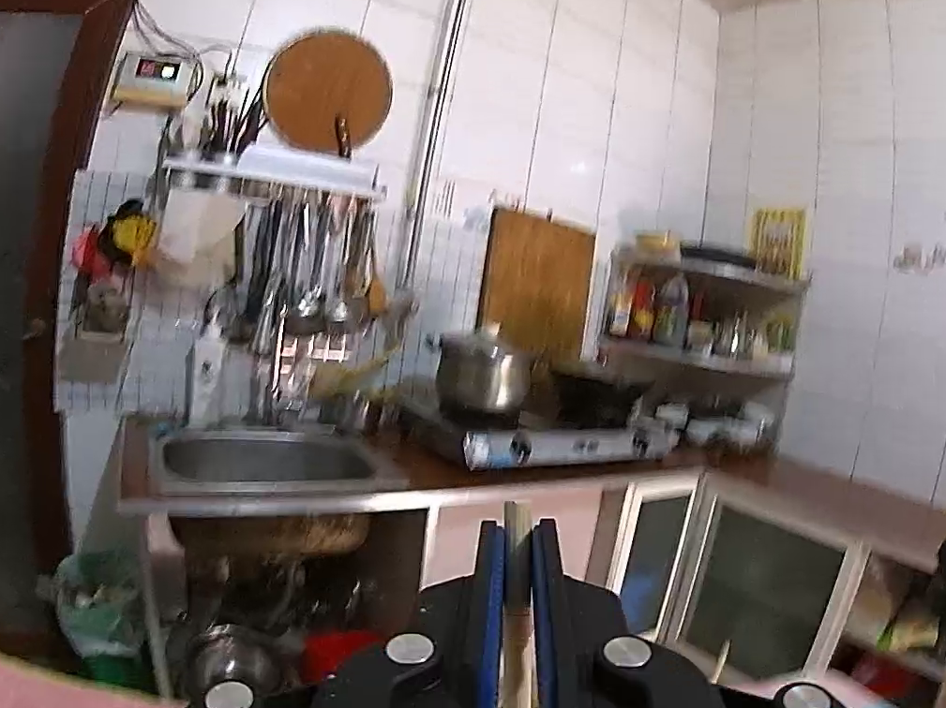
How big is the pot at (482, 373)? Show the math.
True size ~ 23.1 cm
Edge pixels: (438, 365), (530, 375)
Apparent size = sqrt((530 - 438)**2 + (375 - 365)**2) = 93 px
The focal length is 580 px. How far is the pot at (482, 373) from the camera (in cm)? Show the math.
Depth = focal length * true size / apparent size = 580 * 23.1 / 93 = 144.1 cm
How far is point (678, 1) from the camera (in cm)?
207.2
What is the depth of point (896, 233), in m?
1.690
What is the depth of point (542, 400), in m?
1.753
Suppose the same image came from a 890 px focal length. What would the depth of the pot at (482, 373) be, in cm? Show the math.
Depth = focal length * true size / apparent size = 890 * 23.1 / 93 = 221.1 cm
